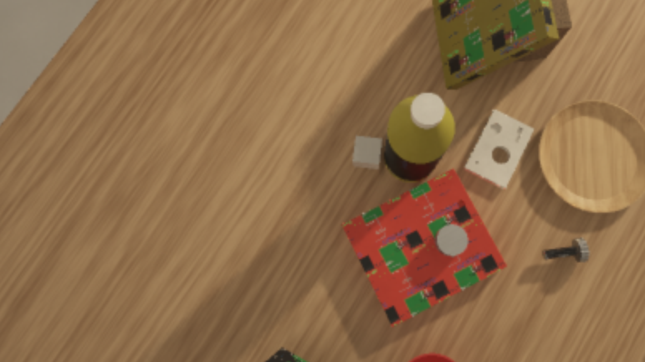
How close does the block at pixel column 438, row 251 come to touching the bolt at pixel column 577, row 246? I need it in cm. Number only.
4.7
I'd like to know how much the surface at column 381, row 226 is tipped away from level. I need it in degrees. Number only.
0
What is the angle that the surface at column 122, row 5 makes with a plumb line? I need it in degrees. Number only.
90
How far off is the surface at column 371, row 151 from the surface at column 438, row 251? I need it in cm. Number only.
14.2
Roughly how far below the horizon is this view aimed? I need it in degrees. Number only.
80
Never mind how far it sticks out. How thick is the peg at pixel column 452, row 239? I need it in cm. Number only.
3.5
